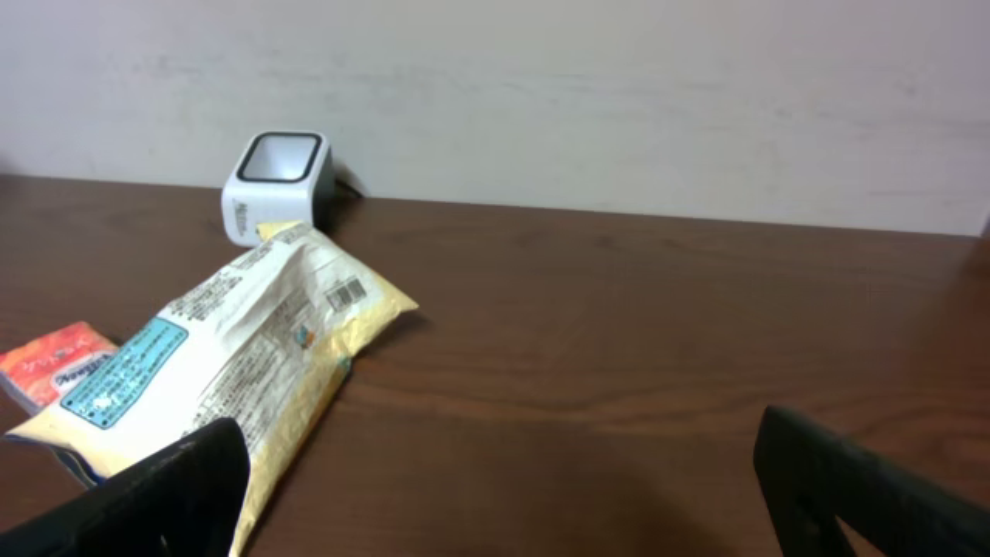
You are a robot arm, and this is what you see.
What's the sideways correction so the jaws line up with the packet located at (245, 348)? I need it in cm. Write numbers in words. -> left by fourteen centimetres
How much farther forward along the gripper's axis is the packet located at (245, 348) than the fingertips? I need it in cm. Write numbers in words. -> sixteen centimetres
